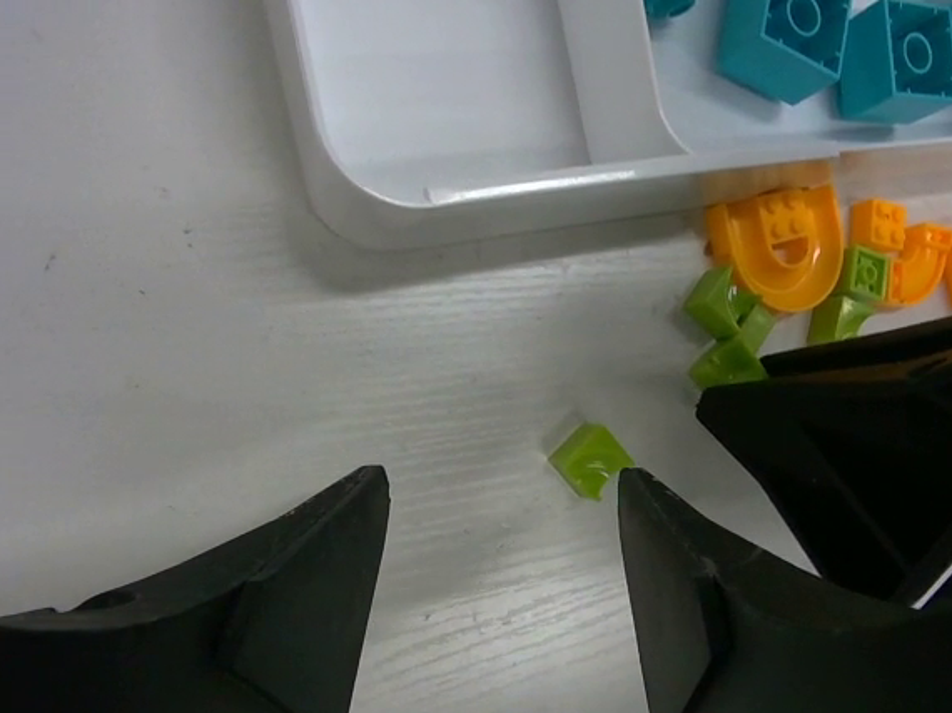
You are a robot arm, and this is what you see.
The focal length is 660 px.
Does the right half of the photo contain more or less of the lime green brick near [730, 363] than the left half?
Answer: More.
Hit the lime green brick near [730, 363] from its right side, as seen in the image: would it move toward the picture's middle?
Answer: Yes.
